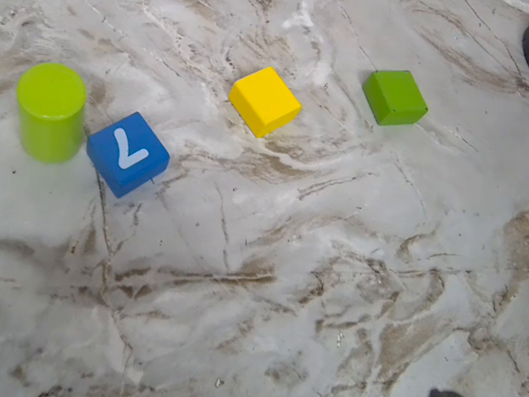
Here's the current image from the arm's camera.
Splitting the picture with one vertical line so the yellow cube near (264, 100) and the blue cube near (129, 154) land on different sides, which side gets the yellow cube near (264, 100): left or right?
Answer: right
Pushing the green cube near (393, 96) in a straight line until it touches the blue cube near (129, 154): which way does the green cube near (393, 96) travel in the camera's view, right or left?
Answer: left
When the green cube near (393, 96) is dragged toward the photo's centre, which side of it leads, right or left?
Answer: left
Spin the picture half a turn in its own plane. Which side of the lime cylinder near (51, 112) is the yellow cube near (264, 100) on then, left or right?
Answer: left
